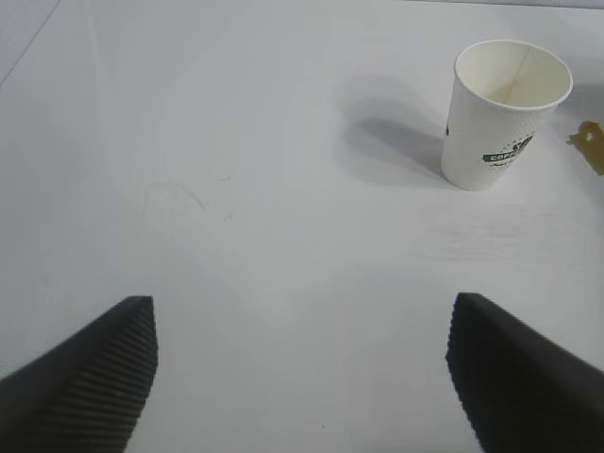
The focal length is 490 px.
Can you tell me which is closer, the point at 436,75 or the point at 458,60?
the point at 458,60

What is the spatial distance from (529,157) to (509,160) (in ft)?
0.286

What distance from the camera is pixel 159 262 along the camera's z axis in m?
0.399

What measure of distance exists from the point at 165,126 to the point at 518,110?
1.079ft

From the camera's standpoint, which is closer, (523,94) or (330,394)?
(330,394)

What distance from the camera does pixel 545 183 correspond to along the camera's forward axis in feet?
1.505

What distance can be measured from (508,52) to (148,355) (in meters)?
0.384

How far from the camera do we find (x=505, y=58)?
40.3cm

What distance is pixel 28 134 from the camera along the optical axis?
0.484 meters

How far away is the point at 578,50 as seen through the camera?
59.2cm

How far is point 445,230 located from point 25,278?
1.141 ft

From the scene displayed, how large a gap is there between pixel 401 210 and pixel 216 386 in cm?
21.4

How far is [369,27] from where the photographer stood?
609 millimetres

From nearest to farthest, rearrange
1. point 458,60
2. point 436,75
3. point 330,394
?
1. point 330,394
2. point 458,60
3. point 436,75

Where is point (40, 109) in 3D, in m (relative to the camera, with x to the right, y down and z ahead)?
(-0.275, -0.108, 0.505)

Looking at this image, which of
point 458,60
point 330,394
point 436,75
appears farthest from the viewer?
point 436,75

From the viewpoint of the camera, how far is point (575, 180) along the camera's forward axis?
46.2 cm

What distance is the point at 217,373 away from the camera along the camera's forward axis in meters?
0.344

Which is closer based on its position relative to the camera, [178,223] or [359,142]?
[178,223]

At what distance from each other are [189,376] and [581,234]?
343mm

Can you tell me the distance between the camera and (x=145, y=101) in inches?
20.35

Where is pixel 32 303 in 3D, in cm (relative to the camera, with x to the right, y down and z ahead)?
(-21.1, 6.9, 37.7)

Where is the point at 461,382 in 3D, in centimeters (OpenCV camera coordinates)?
(3.7, 4.1, 11.7)
